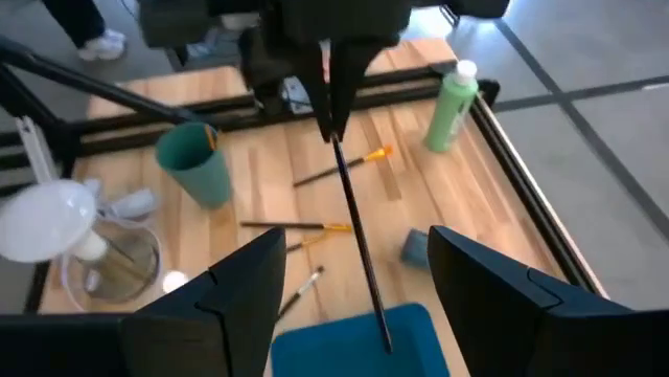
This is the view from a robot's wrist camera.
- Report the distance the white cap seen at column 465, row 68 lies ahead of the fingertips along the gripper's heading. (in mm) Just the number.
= 403
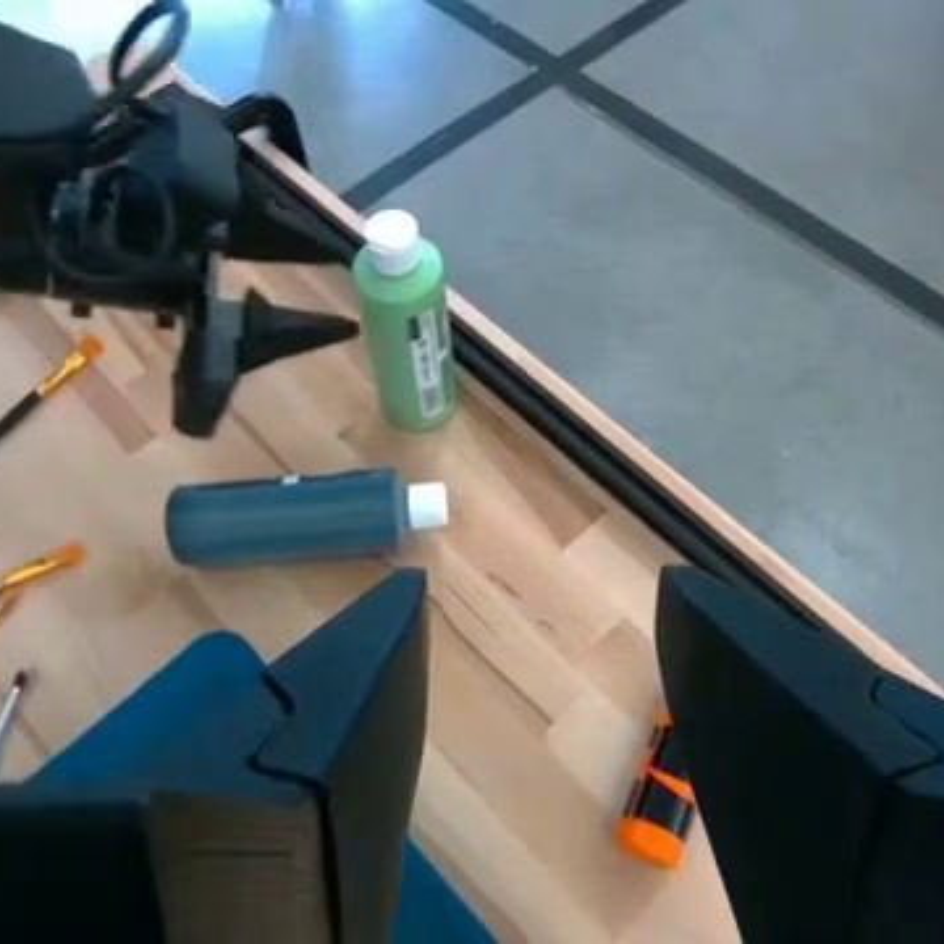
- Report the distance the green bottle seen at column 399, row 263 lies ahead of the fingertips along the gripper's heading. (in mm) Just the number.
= 363
